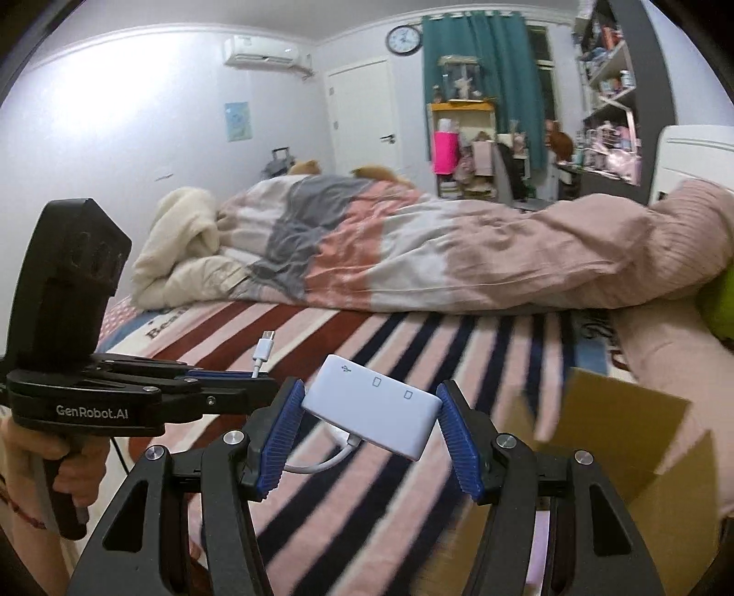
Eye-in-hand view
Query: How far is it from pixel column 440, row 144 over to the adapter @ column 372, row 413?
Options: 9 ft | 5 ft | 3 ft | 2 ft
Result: 9 ft
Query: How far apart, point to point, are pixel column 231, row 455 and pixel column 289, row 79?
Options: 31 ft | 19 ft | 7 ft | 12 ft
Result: 12 ft
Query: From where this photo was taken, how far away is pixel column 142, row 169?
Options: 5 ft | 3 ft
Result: 5 ft
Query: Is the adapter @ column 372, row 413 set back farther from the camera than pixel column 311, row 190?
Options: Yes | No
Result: No
